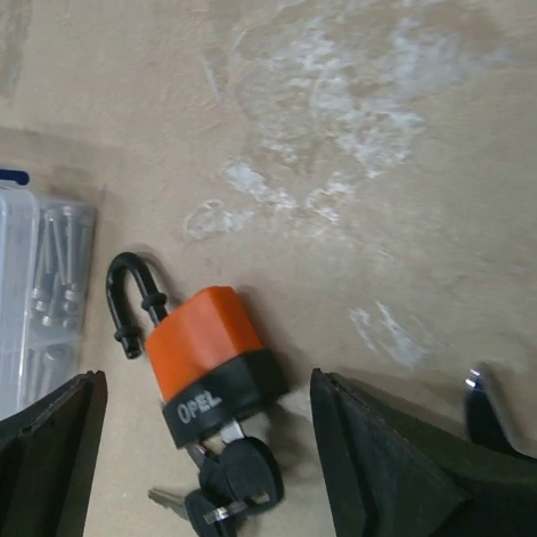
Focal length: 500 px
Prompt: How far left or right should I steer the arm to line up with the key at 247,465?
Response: 1.2 cm right

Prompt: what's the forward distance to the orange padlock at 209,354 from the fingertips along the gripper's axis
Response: 0.9 cm

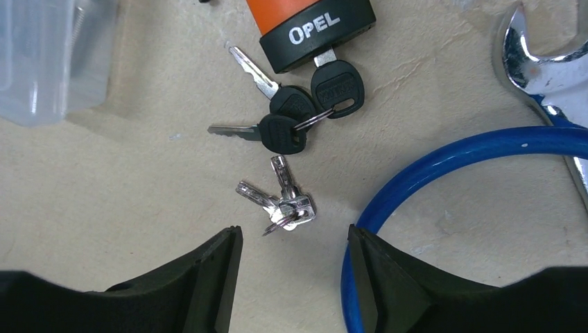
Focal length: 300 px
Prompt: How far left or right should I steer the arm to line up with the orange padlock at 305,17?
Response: 0.4 cm right

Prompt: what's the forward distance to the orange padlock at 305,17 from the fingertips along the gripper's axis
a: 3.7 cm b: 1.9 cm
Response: a

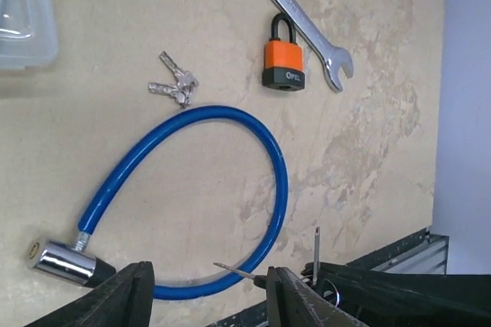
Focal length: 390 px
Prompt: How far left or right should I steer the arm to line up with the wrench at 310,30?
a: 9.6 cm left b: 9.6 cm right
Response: b

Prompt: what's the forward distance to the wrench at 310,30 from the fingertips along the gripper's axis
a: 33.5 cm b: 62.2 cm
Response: a

